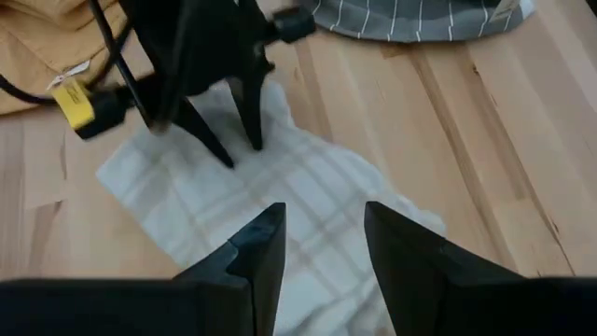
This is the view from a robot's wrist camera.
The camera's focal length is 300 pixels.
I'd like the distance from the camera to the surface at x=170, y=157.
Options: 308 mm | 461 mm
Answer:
308 mm
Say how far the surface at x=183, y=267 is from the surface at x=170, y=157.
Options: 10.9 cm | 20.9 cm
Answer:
10.9 cm
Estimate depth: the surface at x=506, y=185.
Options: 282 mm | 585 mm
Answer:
282 mm
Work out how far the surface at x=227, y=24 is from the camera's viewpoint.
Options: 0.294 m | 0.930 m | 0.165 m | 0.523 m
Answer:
0.165 m
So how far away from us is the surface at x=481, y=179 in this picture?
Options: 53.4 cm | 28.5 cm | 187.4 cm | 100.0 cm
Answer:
28.5 cm
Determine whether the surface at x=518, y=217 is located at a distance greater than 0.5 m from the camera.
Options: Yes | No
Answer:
No
